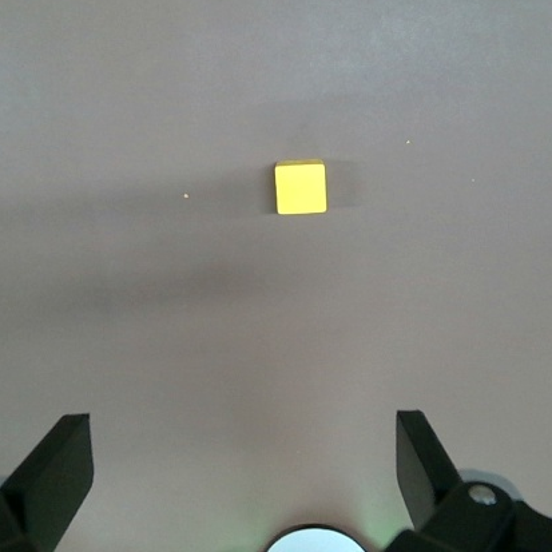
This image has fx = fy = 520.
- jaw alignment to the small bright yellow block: 3.6 cm to the right, then 7.3 cm up
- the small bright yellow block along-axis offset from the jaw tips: 36.5 cm
